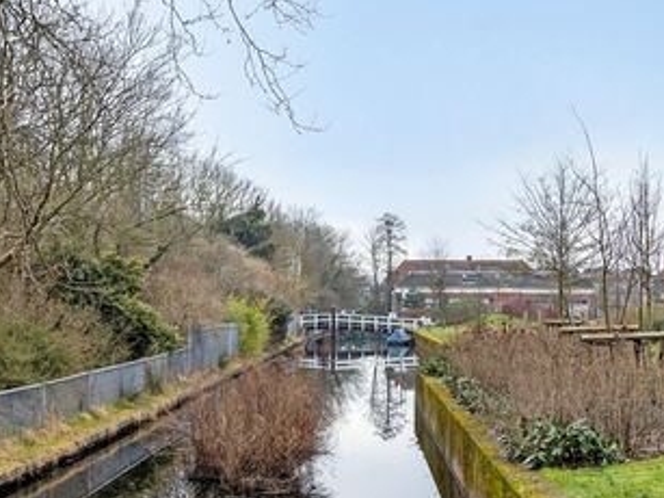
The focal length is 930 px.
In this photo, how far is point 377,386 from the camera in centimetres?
2866

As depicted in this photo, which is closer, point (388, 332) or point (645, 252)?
point (645, 252)

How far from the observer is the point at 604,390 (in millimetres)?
9635

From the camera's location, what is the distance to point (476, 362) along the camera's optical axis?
51.0 ft

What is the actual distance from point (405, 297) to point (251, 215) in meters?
25.6

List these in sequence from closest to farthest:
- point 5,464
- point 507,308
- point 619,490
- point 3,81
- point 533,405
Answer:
point 3,81 → point 619,490 → point 533,405 → point 5,464 → point 507,308

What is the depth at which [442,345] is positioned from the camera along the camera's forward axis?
71.6ft

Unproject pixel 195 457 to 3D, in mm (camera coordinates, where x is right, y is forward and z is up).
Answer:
(-1896, 12698, -2902)

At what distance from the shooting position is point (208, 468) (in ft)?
40.8

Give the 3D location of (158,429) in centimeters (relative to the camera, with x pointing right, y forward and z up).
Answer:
(-335, 1765, -349)

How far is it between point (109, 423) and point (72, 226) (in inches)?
248

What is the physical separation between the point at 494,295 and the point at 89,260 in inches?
2206

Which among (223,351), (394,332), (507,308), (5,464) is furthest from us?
(394,332)

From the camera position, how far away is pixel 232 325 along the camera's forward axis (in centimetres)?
3118

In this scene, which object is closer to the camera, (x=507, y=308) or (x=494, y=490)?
(x=494, y=490)

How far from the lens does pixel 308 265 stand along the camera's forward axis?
54883mm

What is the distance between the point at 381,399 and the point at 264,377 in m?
11.5

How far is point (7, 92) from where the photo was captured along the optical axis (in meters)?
4.44

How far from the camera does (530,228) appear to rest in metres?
23.5

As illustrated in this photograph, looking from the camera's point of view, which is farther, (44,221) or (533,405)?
(44,221)

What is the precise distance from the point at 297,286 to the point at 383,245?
26.6 metres

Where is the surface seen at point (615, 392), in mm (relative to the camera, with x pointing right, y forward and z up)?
(2894, 9592, -1481)

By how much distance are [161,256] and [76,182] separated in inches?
298
